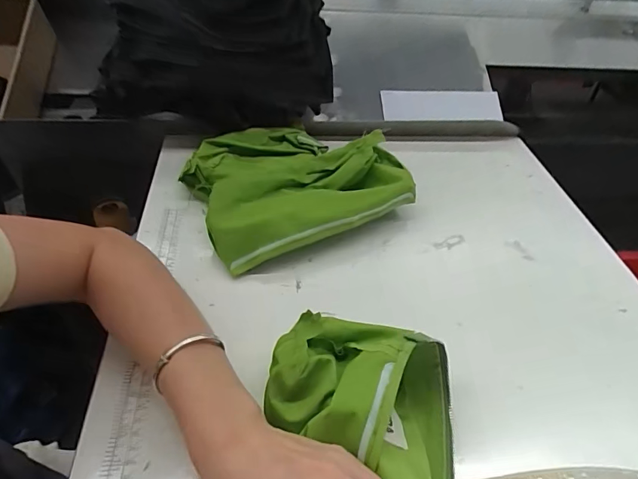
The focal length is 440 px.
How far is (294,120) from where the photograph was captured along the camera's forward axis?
0.609 metres

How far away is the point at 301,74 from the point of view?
1.957ft

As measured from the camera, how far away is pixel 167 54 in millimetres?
573

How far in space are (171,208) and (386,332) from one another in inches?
12.21

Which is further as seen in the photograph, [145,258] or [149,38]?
[149,38]

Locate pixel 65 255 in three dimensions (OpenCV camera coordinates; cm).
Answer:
(-19.9, 1.2, 34.4)

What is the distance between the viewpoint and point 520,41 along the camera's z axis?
97.3cm

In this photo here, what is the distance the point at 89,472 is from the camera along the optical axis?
299 mm

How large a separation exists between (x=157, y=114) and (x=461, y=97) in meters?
0.557

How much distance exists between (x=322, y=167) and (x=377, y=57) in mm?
478

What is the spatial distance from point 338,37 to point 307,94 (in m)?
0.349

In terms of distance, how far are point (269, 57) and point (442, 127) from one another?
0.273 meters

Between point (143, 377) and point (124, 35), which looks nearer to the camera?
point (143, 377)

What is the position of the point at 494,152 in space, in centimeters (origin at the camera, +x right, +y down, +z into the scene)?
(26.0, -12.8, 64.9)

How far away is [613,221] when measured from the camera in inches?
45.28

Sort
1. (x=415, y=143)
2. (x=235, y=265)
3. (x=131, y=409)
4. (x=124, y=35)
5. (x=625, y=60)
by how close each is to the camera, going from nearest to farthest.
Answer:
(x=131, y=409), (x=235, y=265), (x=124, y=35), (x=415, y=143), (x=625, y=60)

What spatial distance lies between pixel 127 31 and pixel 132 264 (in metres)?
0.371

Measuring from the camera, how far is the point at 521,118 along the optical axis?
1.933 meters

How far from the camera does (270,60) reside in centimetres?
57.8

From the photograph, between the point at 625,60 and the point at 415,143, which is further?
the point at 625,60

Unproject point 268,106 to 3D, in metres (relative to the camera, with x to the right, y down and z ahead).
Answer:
(-0.068, -0.178, 0.588)

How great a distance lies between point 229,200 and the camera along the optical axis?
18.48 inches

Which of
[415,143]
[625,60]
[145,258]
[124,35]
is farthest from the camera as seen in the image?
[625,60]
